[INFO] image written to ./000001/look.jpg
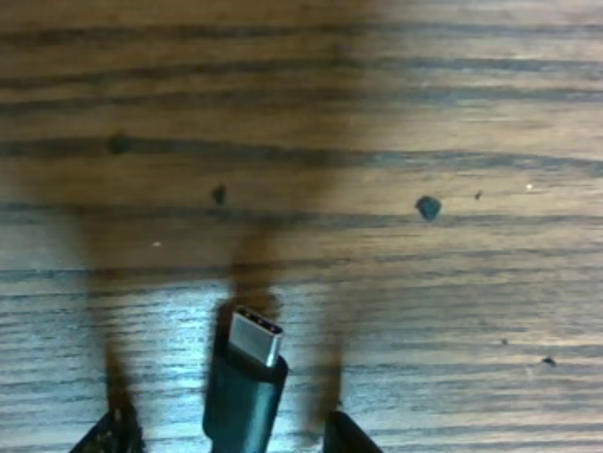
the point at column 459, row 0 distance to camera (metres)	0.067
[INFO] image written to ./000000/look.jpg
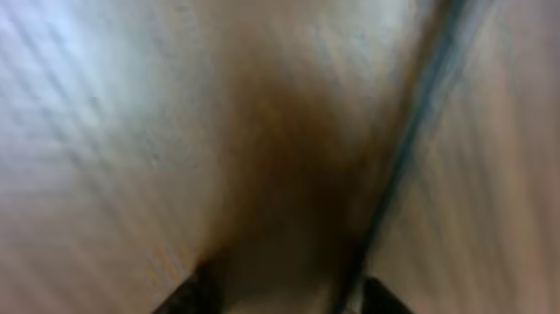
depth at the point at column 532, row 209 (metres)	0.084
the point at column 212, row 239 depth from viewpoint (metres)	0.086
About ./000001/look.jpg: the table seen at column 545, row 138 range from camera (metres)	0.078
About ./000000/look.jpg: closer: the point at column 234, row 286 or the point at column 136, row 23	point at column 136, row 23
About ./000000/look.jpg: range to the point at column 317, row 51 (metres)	0.067
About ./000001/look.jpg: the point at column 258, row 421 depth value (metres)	0.088
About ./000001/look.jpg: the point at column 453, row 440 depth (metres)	0.107
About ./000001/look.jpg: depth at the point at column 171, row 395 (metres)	0.092
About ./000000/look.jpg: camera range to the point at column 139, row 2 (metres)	0.064
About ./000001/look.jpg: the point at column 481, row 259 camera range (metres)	0.087
